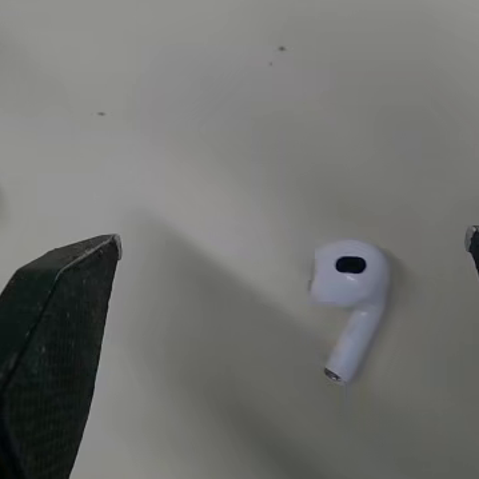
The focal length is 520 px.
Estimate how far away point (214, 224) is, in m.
0.125
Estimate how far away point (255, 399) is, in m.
0.117
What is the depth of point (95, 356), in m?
0.089
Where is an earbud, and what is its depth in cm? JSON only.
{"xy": [350, 268], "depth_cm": 12.0}
